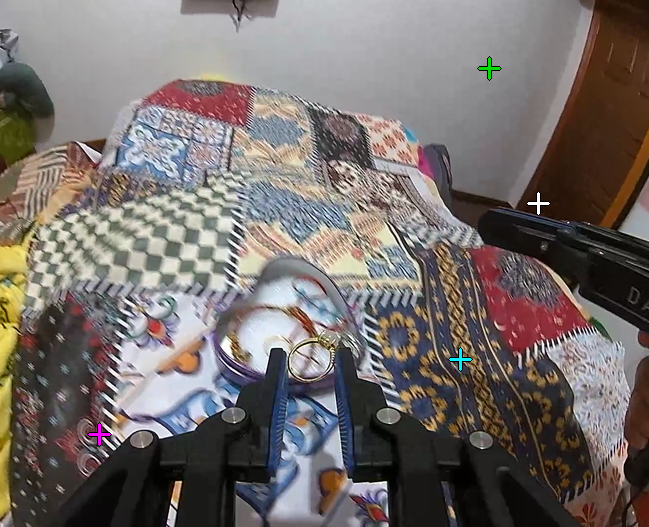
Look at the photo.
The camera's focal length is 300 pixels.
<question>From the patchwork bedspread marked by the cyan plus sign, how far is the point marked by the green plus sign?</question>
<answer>178.9 centimeters or so.</answer>
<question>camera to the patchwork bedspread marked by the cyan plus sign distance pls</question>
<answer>Roughly 25.8 centimeters from the viewpoint.</answer>
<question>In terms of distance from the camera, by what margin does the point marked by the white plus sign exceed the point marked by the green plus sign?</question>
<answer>45.9 centimeters, approximately.</answer>
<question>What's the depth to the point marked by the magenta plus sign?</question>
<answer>13.4 centimeters, roughly.</answer>
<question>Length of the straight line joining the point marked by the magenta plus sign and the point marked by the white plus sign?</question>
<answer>I'd say 238.1 centimeters.</answer>
